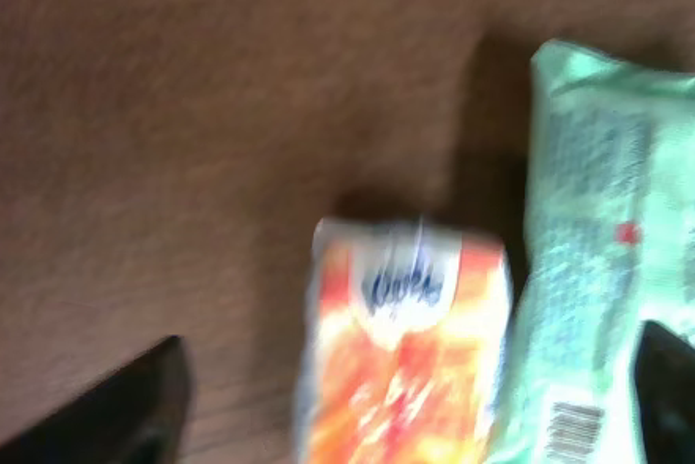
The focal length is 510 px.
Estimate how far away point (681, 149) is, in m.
0.13
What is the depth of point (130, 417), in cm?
7.3
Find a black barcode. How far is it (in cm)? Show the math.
Pixel: (572, 423)
Edges: (545, 431), (597, 435)
Size in pixels = sqrt((597 - 545)^2 + (435 - 431)^2) = 52 px
Physical size: about 1.4 cm
Distance from the camera = focal length * physical size / size in pixels = 510 * 1.4 / 52 = 13.7 cm
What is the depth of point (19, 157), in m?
0.14
